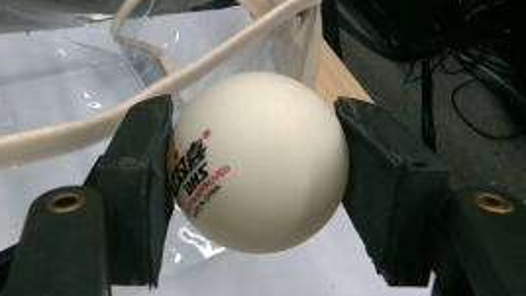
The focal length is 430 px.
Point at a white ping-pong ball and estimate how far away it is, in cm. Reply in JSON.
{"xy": [258, 161], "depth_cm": 8.1}
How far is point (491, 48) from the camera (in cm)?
175.4
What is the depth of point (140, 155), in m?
0.08
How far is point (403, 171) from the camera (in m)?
0.07
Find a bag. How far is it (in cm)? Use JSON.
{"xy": [6, 18], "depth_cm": 37.6}
